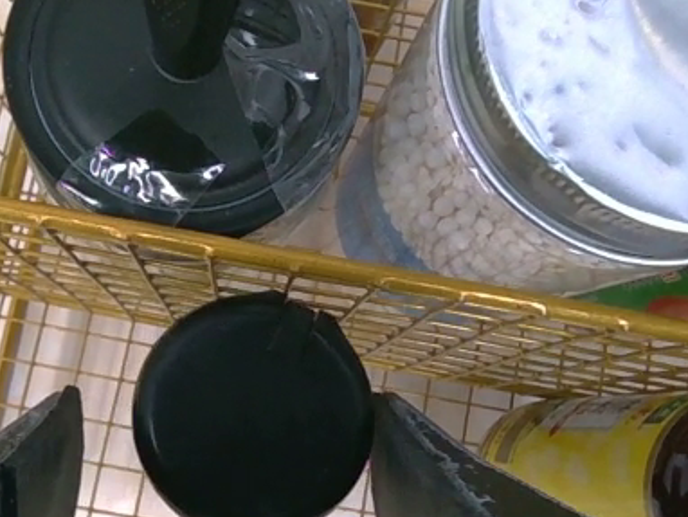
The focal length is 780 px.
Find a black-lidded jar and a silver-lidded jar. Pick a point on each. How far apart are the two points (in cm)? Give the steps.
Black-lidded jar: pixel (184, 60), depth ≈ 12.0 cm
Silver-lidded jar: pixel (651, 92), depth ≈ 9.3 cm
Difference in the image plane ≈ 5.9 cm
Depth difference = 12.0 − 9.3 = 2.7 cm
Total distance = √(difference in the image plane² + depth difference²) = √(5.9² + 2.7²) = 6.5 cm
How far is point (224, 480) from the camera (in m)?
0.128
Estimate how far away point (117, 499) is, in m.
0.266
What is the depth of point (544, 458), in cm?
18.0
